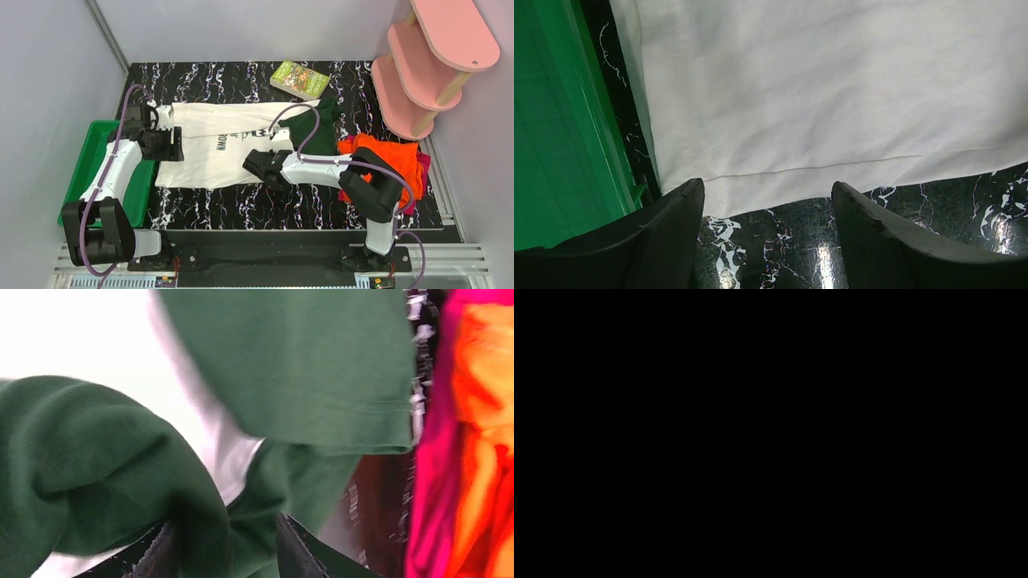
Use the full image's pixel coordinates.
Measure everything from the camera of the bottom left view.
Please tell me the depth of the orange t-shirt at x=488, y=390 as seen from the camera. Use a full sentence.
Along the camera's viewing axis, the orange t-shirt at x=488, y=390 is 184 mm out.
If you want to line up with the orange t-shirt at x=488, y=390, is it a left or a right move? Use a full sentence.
To reach the orange t-shirt at x=488, y=390, the hand has to go right.
